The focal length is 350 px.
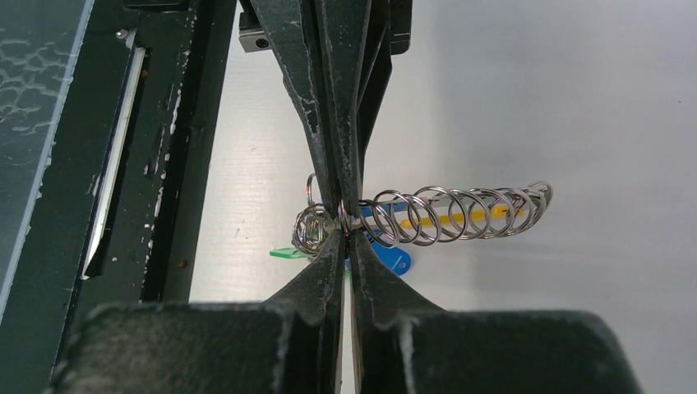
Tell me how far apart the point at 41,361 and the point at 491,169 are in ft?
1.32

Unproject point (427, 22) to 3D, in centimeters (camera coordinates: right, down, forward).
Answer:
(7.4, -17.0, 34.2)

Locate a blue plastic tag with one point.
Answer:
[393, 260]

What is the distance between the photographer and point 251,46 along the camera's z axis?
168mm

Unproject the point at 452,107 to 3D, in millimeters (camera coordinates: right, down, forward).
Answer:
(90, -81, 317)

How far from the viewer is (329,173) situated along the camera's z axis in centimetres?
12.6

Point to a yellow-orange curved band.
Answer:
(461,217)

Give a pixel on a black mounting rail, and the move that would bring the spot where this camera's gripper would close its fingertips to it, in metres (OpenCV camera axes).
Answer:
[165,165], offset (-0.170, -0.047, 0.175)

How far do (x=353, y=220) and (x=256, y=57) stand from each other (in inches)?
10.88

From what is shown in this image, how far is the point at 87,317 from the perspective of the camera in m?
0.29

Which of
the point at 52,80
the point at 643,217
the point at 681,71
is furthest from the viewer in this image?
the point at 52,80

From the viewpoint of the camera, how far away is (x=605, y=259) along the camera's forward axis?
0.27 m

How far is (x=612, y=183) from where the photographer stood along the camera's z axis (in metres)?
0.29

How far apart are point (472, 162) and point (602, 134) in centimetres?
11.4

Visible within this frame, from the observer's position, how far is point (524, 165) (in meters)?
0.30

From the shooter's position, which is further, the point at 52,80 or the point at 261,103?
the point at 52,80

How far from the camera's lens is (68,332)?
11.41 inches

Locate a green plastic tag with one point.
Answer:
(288, 252)

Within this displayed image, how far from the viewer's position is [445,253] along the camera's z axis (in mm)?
284

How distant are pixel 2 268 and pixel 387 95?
1.231 ft

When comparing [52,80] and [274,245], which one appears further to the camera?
[52,80]
